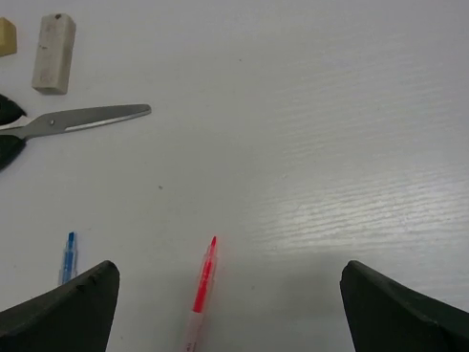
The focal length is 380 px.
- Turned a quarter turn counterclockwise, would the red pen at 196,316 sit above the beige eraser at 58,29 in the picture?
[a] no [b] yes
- [b] yes
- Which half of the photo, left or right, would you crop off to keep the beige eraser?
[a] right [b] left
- [a] right
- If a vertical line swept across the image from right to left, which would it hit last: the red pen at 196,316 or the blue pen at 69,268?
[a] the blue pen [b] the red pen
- [a] the blue pen
